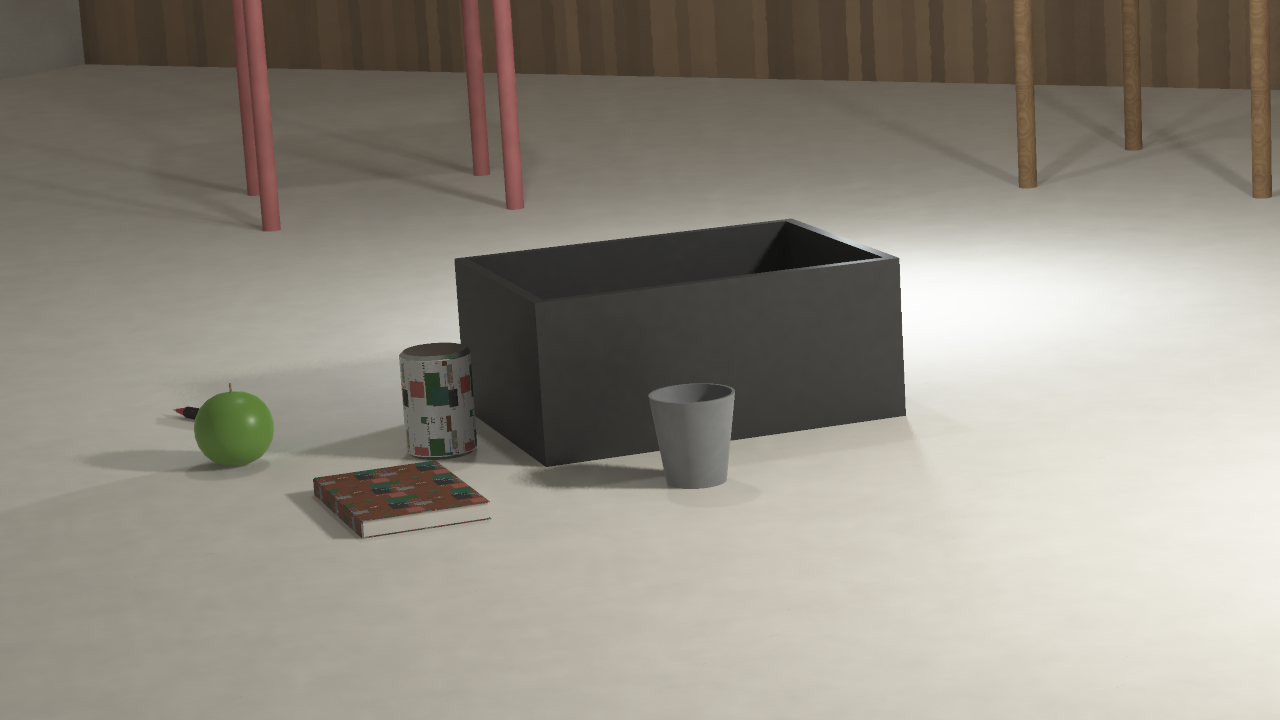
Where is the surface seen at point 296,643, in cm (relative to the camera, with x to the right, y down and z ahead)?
(-28.7, 23.7, 247.2)

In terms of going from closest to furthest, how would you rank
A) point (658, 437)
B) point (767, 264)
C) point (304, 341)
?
point (658, 437), point (767, 264), point (304, 341)

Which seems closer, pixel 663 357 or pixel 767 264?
pixel 663 357

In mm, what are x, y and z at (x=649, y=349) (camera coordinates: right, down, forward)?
(10, -11, 3020)

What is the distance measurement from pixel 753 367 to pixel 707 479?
214 millimetres

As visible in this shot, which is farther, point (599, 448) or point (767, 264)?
point (767, 264)

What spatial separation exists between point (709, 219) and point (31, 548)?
5.835 feet

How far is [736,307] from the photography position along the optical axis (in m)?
3.043

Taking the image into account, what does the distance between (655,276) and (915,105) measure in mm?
2284

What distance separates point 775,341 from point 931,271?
88.4cm

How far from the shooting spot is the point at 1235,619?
93.89 inches

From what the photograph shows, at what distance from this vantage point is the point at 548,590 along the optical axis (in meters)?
2.579

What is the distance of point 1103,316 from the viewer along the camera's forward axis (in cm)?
356.4

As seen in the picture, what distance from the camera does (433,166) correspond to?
511.6 centimetres

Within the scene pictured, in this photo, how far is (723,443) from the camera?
288.5cm

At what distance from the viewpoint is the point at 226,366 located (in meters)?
3.584

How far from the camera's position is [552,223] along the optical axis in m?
4.462
